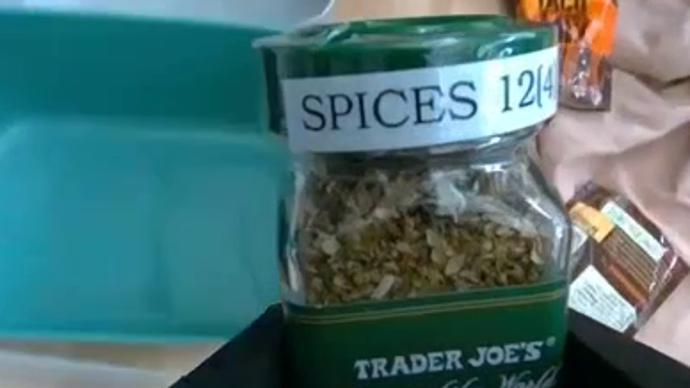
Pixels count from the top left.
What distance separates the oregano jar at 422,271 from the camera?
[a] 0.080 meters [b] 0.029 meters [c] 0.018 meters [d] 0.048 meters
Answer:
a
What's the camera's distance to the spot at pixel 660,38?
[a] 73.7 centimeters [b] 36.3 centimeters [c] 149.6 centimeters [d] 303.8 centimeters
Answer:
b
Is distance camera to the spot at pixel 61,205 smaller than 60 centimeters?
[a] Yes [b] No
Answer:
a
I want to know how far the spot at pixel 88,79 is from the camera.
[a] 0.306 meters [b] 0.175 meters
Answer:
a
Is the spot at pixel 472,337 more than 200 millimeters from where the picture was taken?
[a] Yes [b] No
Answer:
b
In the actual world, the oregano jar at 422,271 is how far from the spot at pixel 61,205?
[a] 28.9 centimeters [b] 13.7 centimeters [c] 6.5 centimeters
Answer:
a
